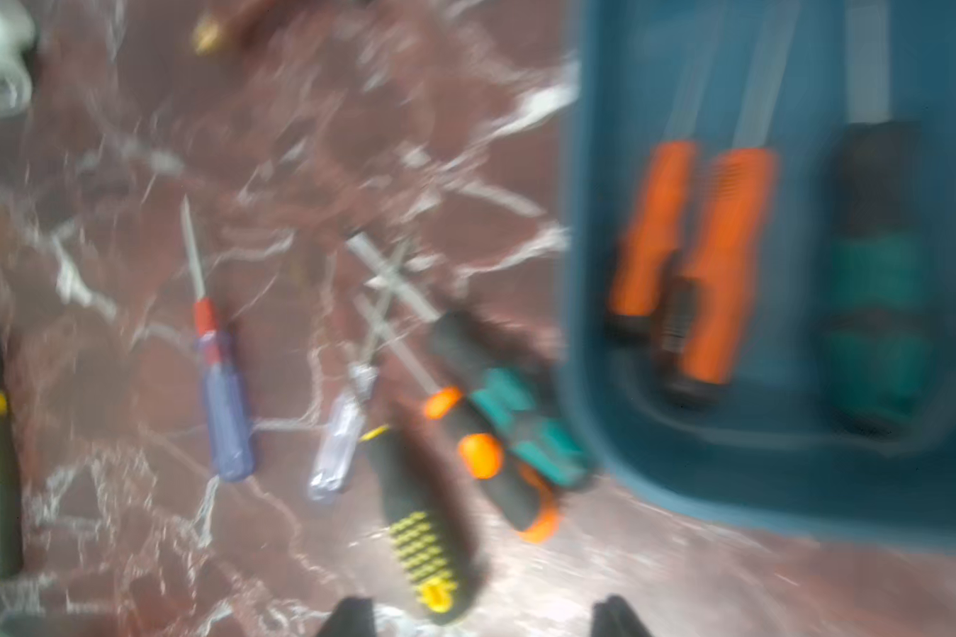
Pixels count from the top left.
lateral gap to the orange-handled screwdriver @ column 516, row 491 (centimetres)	1.5 to the right
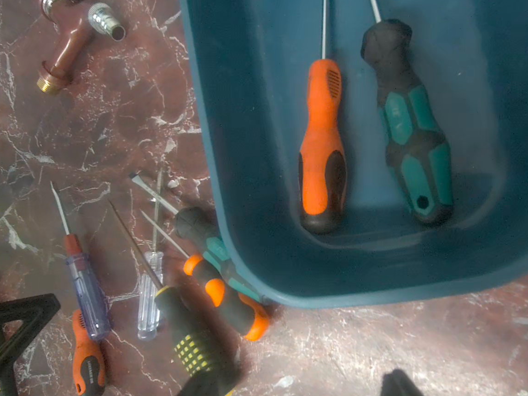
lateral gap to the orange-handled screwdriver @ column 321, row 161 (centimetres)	1.3 to the right
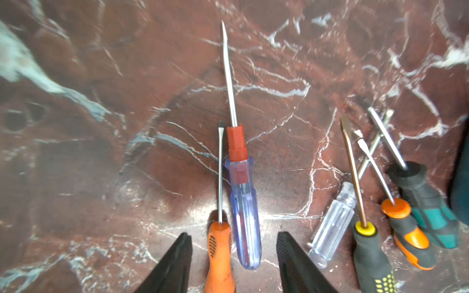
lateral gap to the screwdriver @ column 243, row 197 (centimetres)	0.7 to the right
